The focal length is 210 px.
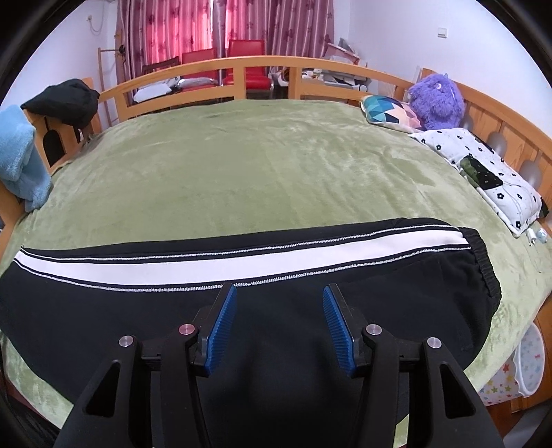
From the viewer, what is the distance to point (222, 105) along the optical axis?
0.820 m

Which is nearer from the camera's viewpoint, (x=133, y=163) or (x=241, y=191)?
(x=241, y=191)

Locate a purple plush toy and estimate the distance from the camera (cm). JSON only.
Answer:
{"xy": [436, 100], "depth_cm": 70.4}

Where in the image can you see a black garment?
[66, 100]

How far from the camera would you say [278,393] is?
148 millimetres

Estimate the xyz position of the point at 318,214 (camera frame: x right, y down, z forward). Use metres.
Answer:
(0.064, -0.035, 0.350)

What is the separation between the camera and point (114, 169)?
1.561 feet

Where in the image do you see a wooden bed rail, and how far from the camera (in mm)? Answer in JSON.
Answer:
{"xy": [242, 69], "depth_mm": 765}

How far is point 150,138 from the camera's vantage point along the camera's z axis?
626 millimetres

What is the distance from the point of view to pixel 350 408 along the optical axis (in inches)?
5.27

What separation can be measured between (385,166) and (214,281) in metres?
0.493

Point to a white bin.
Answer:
[528,362]

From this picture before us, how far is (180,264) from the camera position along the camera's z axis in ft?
0.785

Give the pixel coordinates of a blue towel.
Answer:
(17, 155)

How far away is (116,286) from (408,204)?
0.530 meters

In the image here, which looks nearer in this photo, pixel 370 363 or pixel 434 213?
pixel 370 363

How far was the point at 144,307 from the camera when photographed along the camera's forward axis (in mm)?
209

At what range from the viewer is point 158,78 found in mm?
689

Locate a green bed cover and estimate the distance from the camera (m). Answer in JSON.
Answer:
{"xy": [262, 165], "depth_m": 0.459}

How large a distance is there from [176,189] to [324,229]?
1.009 ft

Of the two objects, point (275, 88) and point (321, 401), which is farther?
point (275, 88)

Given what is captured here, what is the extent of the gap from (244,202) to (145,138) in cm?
60.4

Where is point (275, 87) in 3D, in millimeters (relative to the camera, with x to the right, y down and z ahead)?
(-41, -1244, 1473)
